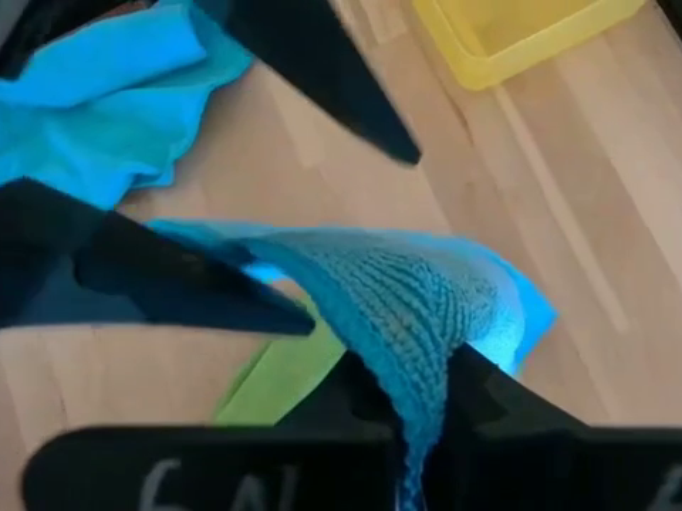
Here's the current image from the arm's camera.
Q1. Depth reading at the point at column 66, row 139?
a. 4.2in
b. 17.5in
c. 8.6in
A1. b.

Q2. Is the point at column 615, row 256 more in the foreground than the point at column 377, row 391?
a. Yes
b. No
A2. b.

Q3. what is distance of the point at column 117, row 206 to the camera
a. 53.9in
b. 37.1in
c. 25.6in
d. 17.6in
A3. d.

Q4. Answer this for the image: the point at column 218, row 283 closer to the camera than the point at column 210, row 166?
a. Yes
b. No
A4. a.

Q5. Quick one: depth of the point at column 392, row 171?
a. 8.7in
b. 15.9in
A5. b.

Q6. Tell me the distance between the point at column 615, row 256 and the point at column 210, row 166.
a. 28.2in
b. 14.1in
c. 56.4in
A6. b.

